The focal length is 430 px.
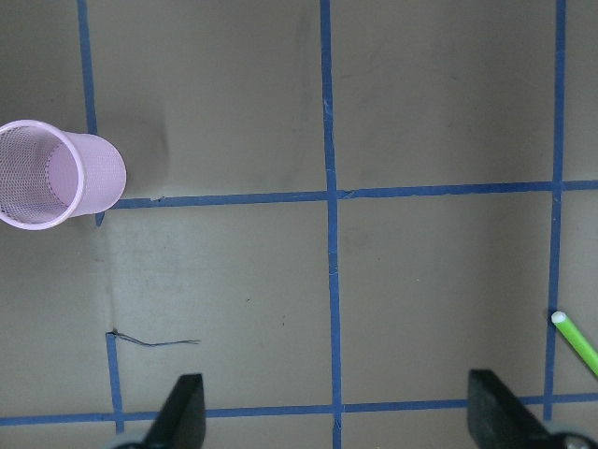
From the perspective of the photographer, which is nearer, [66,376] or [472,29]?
[472,29]

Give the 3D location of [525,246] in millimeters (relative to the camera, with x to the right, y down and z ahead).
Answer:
(240, 23, 463)

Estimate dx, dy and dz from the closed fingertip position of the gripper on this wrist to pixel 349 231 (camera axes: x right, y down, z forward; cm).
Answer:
(4.0, -5.0, 30.1)

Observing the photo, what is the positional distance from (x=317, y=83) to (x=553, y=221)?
288mm

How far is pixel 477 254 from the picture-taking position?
18.29 inches

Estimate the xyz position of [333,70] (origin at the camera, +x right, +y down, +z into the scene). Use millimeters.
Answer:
(33, -156, 440)

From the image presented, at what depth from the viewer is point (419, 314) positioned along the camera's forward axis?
0.473m

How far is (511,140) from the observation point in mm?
450

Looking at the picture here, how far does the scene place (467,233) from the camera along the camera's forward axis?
0.462 metres

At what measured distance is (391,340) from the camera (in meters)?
0.477

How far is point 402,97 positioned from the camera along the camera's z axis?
444 mm

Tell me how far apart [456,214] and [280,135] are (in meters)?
0.202

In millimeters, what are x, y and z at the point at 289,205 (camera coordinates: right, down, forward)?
(-12, -20, 458)

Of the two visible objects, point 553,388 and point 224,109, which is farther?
point 553,388

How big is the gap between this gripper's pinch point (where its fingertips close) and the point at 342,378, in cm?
34.3

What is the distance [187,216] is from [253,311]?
0.125m

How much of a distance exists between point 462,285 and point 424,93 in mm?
207

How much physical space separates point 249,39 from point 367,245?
24.3 centimetres

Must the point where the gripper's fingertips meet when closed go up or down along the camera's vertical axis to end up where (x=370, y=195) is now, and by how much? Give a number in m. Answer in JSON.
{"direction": "up", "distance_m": 0.088}

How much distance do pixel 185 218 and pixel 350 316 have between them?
0.677 ft

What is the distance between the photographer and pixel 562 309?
0.472 m

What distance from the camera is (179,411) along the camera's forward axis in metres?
0.120

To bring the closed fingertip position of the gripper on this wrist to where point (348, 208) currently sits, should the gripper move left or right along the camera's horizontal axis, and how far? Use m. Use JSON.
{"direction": "right", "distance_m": 0.039}

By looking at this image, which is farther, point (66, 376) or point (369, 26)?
point (66, 376)

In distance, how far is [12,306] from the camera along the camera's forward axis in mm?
471
